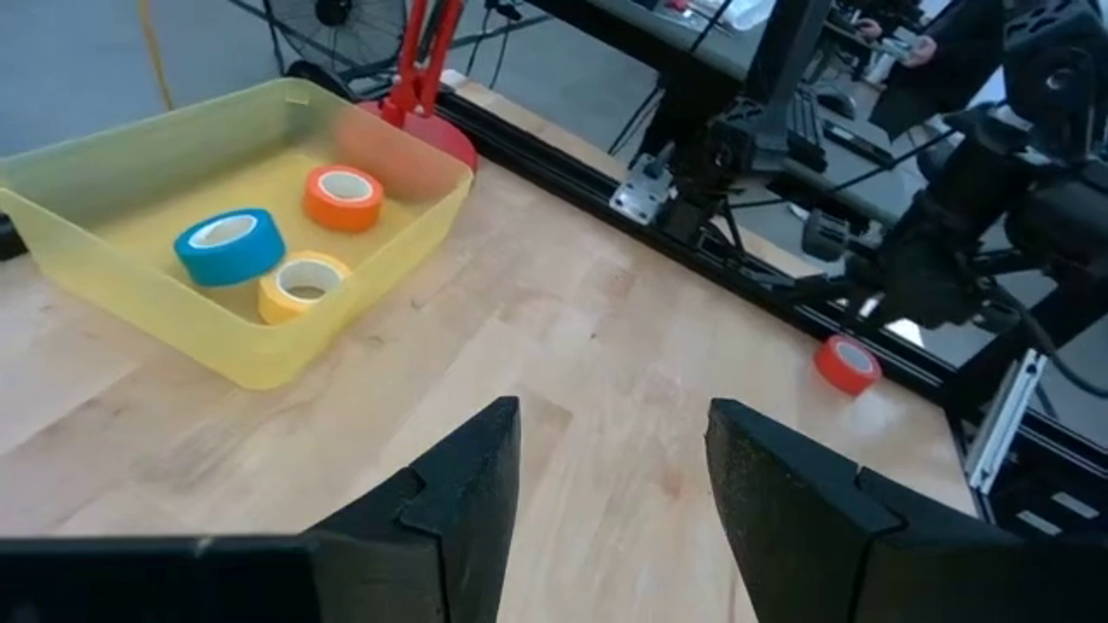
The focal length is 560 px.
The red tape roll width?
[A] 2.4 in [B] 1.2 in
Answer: A
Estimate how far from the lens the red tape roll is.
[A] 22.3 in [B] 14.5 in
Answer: A
